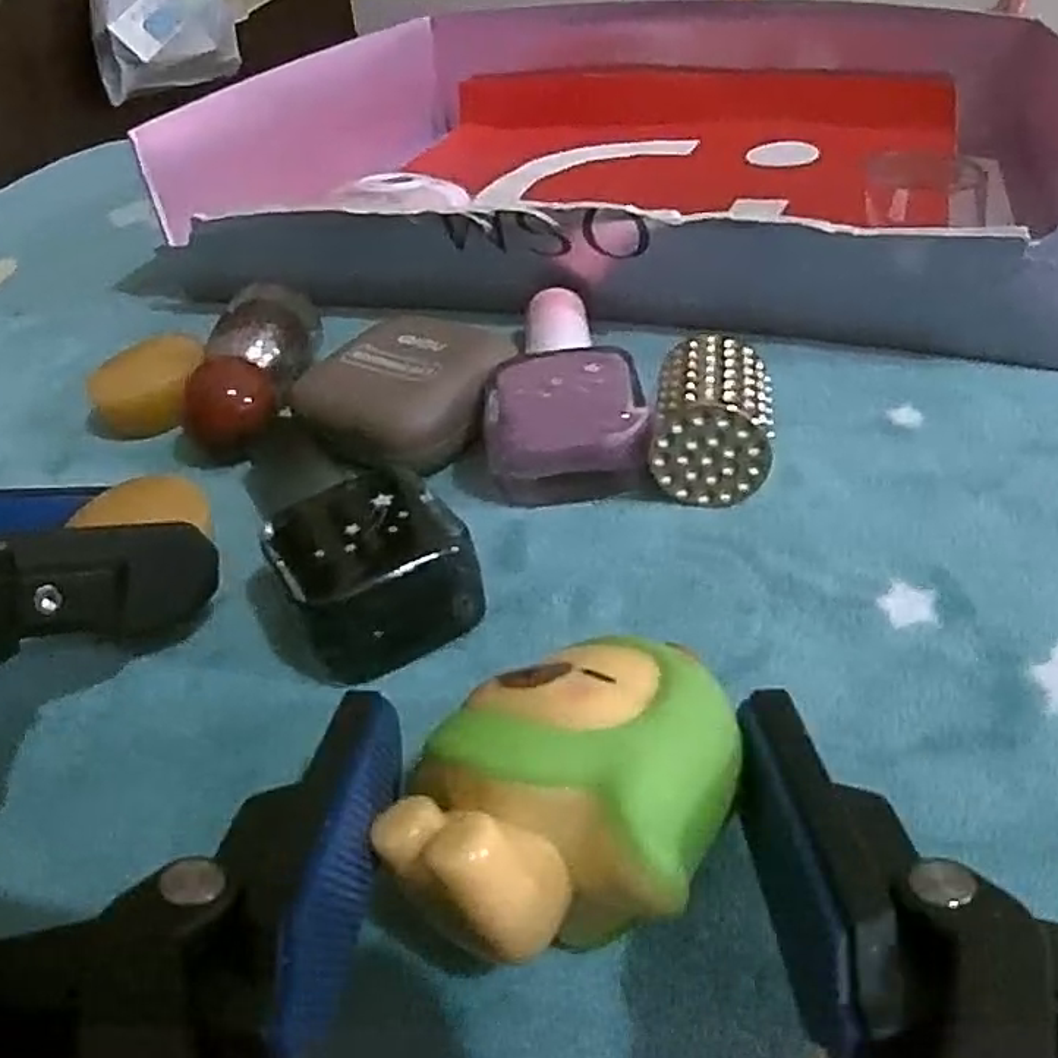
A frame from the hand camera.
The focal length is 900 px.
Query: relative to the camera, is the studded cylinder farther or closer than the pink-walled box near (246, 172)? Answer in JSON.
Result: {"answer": "closer"}
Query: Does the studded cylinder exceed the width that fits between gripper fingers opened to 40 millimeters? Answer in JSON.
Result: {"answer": false}
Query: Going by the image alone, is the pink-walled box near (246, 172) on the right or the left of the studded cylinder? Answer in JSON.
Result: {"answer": "left"}
